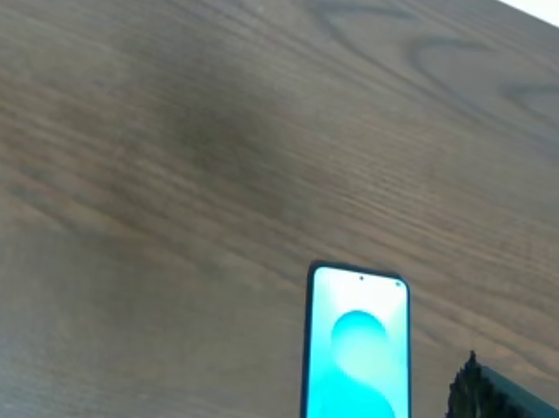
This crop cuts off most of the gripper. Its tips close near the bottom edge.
Input: distance gripper fingertips→the phone near column 358, row 392? I need it in cm. No need to be exact. Answer in a sentence.
Output: The gap between the jaw tips and the phone near column 358, row 392 is about 30 cm.
